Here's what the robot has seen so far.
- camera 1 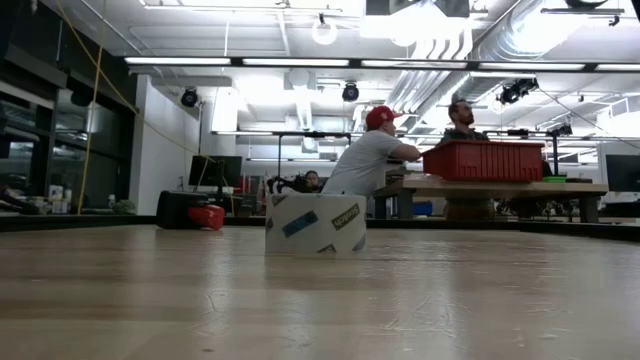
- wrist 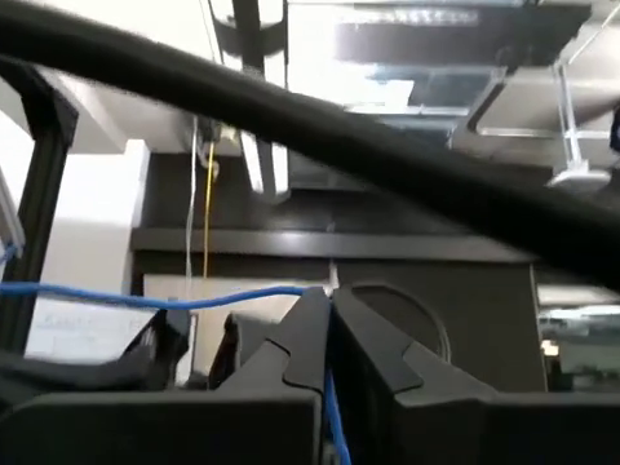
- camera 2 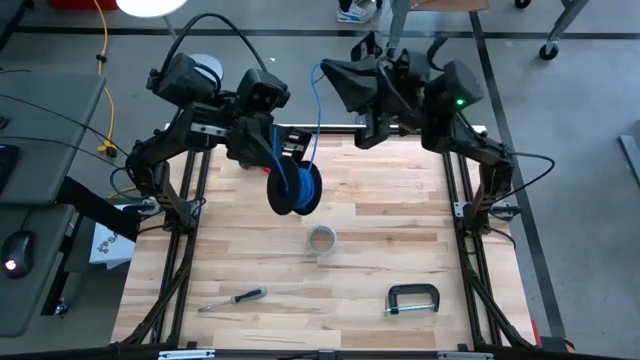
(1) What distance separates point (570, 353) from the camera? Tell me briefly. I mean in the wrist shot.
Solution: Its depth is about 3.46 metres.
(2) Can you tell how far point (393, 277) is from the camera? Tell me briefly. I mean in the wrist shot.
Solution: Estimated at 3.39 metres.
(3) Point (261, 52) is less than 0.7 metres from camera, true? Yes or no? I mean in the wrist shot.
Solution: No
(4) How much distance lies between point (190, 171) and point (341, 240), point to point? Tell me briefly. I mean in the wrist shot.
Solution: I get 1.46 metres.
